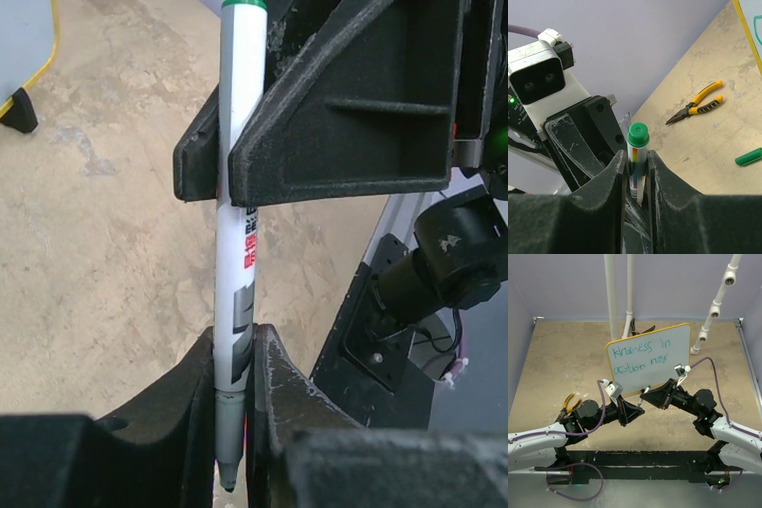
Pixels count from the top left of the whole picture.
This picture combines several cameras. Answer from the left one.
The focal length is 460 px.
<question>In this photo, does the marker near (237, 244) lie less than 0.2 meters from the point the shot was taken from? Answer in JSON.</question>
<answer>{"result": true}</answer>
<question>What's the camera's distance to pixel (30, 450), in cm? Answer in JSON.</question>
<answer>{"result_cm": 3.3}</answer>
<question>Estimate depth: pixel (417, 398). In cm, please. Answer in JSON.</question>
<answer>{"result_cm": 42.4}</answer>
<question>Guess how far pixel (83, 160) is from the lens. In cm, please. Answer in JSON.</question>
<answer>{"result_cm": 37.3}</answer>
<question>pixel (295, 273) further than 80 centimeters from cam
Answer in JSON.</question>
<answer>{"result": false}</answer>
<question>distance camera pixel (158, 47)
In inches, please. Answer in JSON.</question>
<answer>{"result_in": 20.1}</answer>
